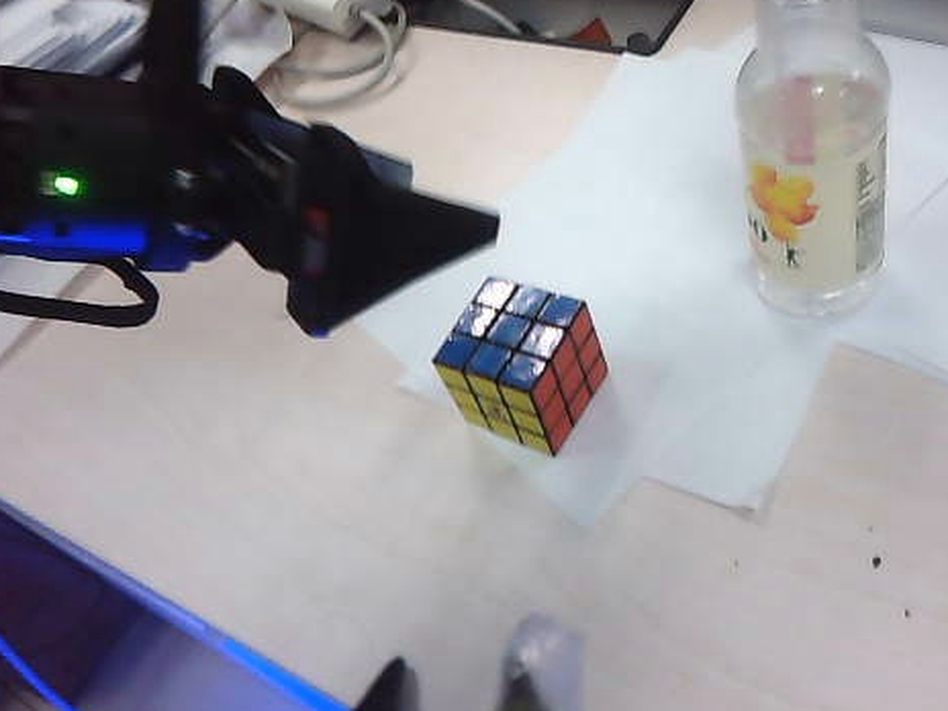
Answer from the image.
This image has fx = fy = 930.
> If each half of the frame held a separate inventory, which half's inventory, right or left, would be missing the bottle @ <812, 86>?
left
> From which side should air be blown at the bottle @ <812, 86> to move it away from the photo's middle, right or left?
left
